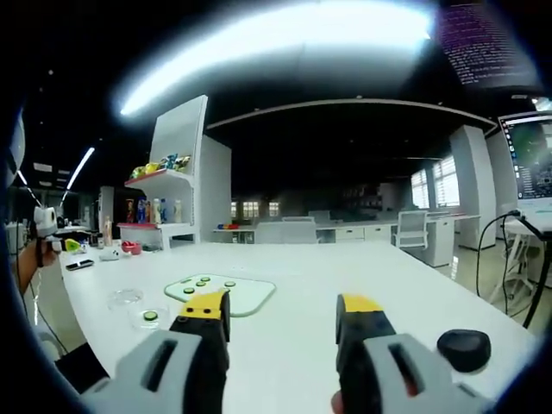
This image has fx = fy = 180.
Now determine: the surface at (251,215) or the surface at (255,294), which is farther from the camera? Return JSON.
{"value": "surface at (251,215)"}

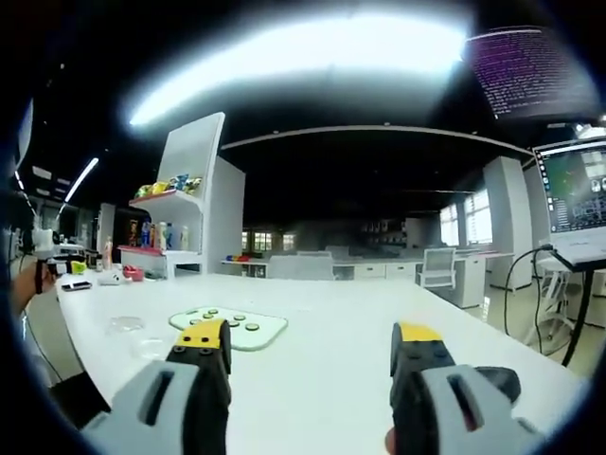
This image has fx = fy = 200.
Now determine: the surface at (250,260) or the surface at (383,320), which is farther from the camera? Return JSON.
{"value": "surface at (250,260)"}

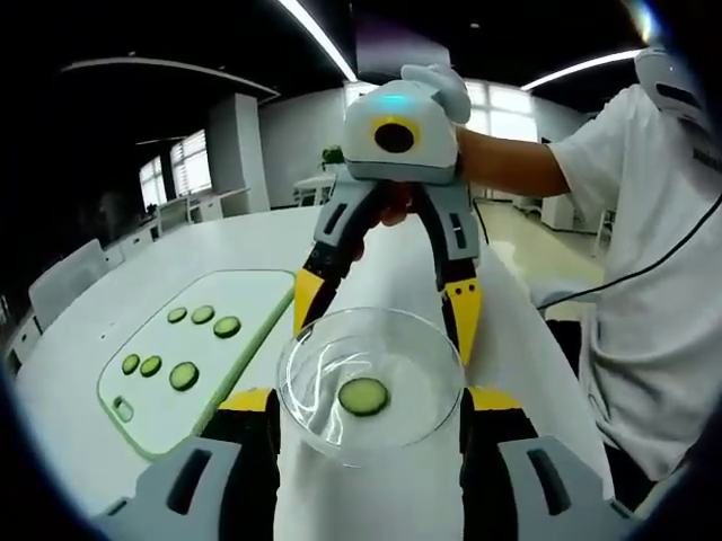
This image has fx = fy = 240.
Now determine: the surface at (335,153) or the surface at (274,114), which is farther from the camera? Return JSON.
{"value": "surface at (274,114)"}

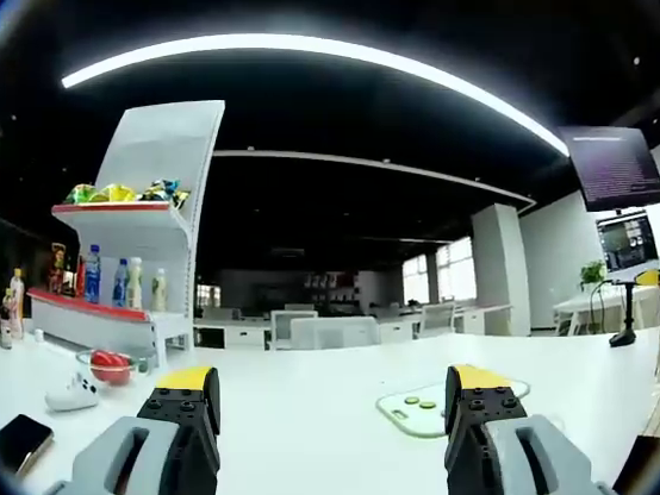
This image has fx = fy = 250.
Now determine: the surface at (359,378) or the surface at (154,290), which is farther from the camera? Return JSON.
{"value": "surface at (154,290)"}

